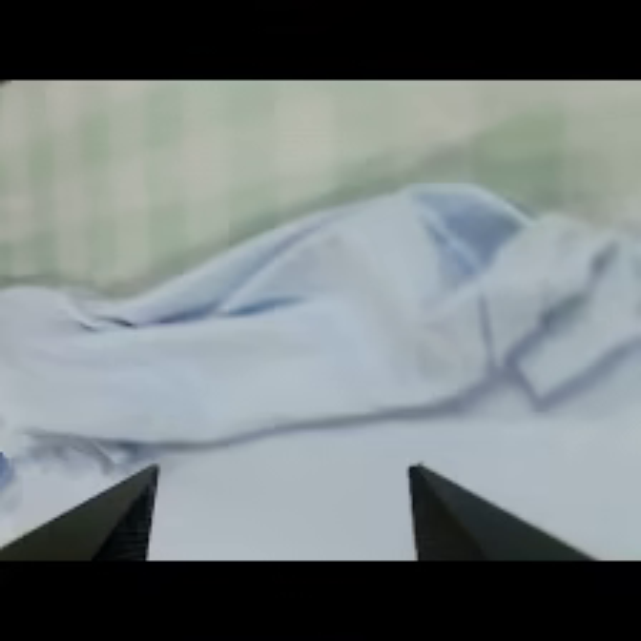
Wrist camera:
[request] Say the depth of pixel (367, 193). No need to be exact. Write numbers in words.
[reply] thirty-three centimetres
[request] Say the depth of pixel (490, 267). No need to be exact. Write numbers in words.
[reply] twenty-nine centimetres
[request] Say the depth of pixel (213, 256). No need to be exact. Write numbers in words.
[reply] forty-one centimetres
[request] Say the depth of pixel (590, 210). No need to be exact. Write numbers in words.
[reply] twenty-seven centimetres
